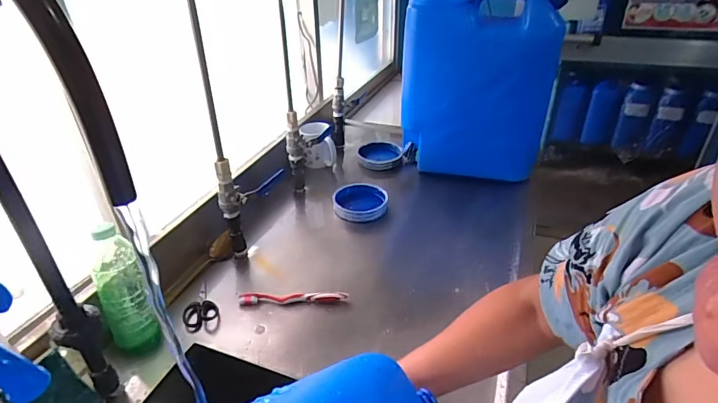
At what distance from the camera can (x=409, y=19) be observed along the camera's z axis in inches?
35.44

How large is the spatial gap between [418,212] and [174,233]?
1.622 feet

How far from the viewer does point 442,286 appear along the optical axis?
2.507ft

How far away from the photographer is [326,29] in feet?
4.186

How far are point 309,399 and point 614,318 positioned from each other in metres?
0.211

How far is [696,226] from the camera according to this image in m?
0.239

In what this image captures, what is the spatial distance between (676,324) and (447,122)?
0.797 m

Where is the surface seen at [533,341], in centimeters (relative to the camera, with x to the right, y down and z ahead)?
(19.1, 15.4, 46.9)

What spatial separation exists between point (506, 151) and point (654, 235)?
0.843 m

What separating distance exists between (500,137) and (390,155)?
281mm

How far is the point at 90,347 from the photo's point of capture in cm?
52.8

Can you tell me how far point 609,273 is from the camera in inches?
11.56

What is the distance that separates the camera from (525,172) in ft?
3.685

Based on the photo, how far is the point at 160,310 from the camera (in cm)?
38.1

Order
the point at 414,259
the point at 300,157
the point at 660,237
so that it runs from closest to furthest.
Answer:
1. the point at 660,237
2. the point at 414,259
3. the point at 300,157

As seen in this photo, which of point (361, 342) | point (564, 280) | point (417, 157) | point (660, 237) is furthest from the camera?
point (417, 157)

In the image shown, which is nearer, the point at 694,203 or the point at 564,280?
the point at 694,203

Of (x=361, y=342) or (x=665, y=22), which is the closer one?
(x=361, y=342)

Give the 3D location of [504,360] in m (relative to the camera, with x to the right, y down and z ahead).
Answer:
(0.165, 0.180, 0.483)

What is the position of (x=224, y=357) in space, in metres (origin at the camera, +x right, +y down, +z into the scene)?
(-0.201, 0.233, 0.636)

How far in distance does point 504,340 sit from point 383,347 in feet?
0.771

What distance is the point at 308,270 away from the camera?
0.783 m

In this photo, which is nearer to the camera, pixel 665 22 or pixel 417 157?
pixel 417 157
